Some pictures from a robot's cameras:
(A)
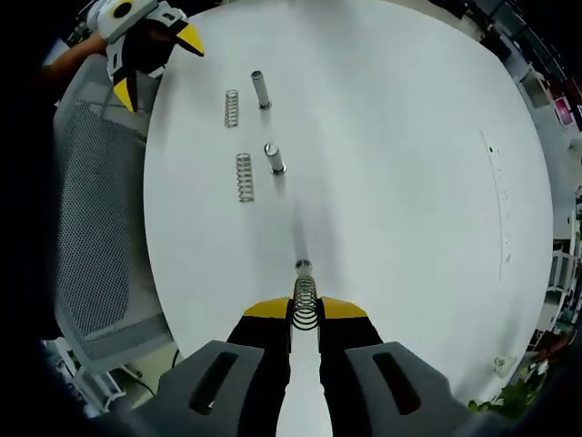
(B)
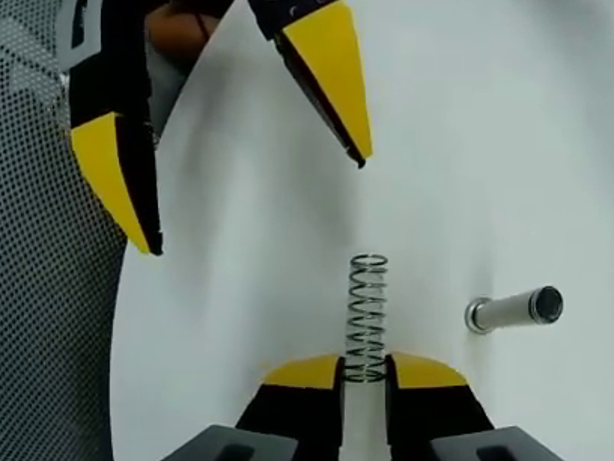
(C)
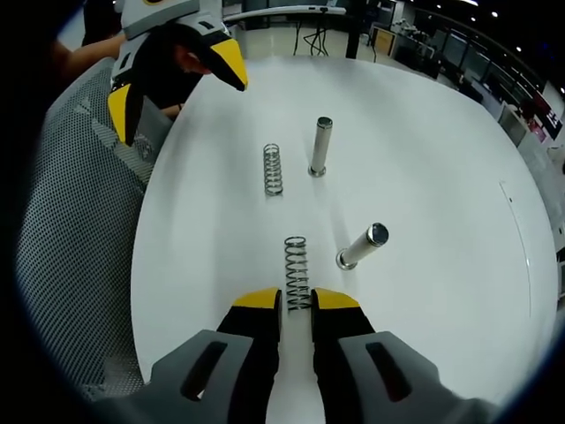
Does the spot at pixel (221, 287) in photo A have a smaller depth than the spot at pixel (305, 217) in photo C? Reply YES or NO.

NO

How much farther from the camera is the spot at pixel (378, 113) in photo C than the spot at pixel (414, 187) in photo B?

8.6 centimetres

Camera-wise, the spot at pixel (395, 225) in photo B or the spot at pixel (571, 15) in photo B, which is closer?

the spot at pixel (395, 225) in photo B

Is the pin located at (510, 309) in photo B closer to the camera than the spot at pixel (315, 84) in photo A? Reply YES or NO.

YES

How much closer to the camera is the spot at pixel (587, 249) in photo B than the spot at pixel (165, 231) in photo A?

7.9 centimetres

